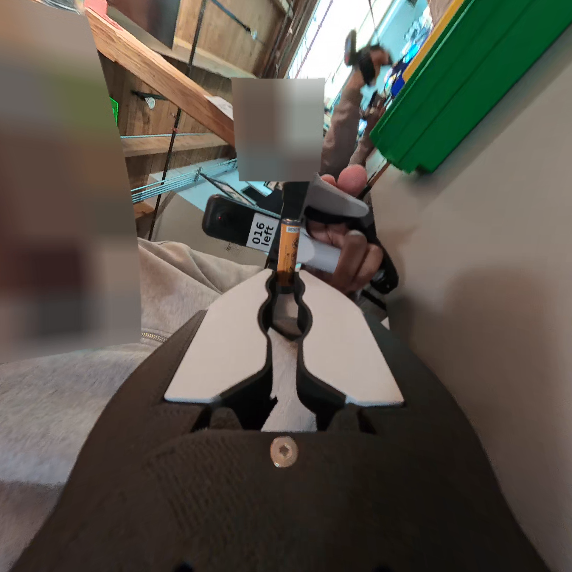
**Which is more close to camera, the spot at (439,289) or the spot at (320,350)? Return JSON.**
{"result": "spot at (320,350)"}

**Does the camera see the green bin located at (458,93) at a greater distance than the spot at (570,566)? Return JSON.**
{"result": true}

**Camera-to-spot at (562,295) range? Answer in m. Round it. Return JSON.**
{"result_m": 0.12}

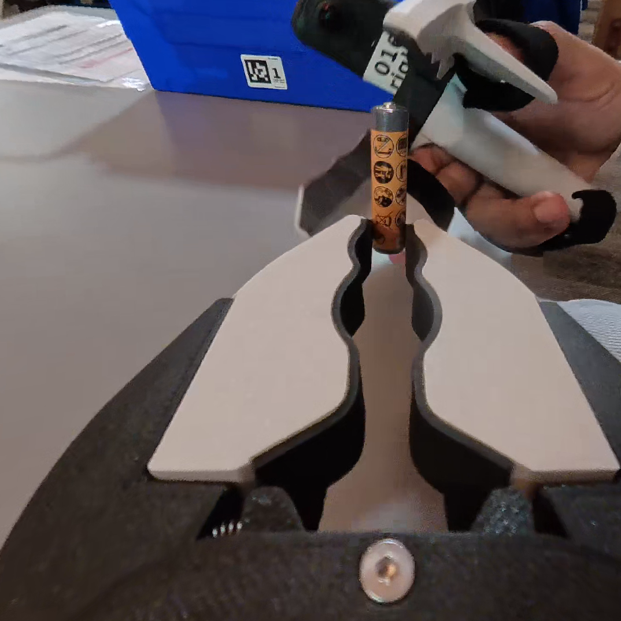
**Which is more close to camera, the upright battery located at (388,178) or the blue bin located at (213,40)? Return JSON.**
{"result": "upright battery"}

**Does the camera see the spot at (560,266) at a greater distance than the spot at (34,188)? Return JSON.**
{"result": true}

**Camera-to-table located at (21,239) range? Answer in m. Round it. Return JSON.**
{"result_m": 0.33}

